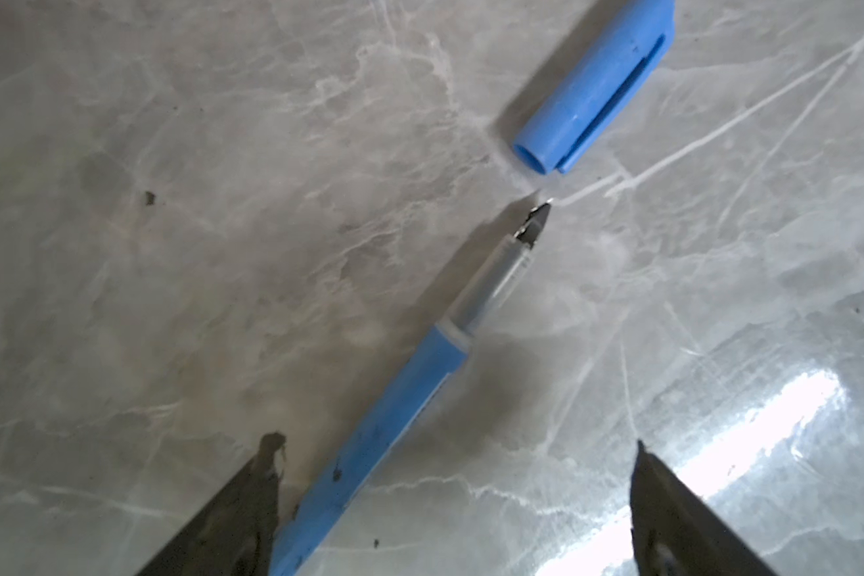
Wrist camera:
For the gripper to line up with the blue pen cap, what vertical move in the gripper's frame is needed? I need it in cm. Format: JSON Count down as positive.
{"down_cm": -7.3}

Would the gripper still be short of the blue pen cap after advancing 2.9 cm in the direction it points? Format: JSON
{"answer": true}

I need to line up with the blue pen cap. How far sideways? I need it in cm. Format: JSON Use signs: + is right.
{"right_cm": 4.5}

